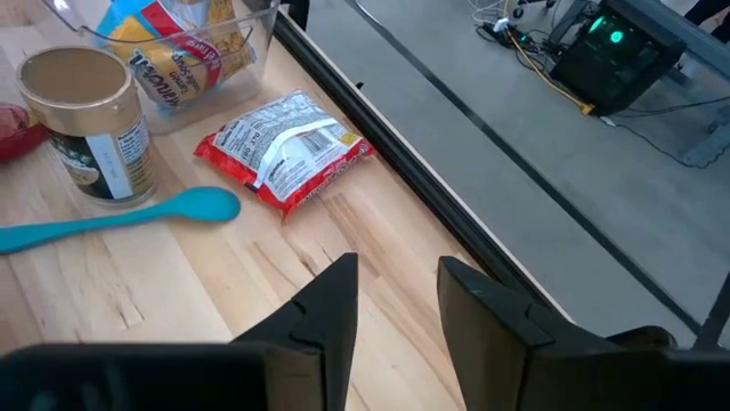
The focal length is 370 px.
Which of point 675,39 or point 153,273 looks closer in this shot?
point 153,273

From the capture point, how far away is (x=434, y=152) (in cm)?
180.5

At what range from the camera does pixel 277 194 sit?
32.7cm

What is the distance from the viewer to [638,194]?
82.15 inches

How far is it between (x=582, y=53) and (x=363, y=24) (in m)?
1.44

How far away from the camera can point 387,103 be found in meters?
1.92

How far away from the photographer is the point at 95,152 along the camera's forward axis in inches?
9.74

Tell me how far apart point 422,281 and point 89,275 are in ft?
0.88

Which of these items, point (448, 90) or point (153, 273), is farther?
point (448, 90)

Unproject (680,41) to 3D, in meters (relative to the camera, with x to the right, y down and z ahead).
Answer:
(1.799, -0.939, 2.094)

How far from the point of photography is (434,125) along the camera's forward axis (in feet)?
6.30

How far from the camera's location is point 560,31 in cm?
264.9

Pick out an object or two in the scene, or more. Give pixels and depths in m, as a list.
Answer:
- red packet (283,151): 0.329 m
- jar (88,123): 0.229 m
- blue spoon (114,219): 0.293 m

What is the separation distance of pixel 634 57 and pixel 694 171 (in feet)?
2.86

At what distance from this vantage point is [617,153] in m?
2.27

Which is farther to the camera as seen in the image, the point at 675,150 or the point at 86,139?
the point at 675,150

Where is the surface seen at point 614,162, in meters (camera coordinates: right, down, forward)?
(1.493, -0.263, 2.198)

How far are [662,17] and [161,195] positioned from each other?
2.84 m
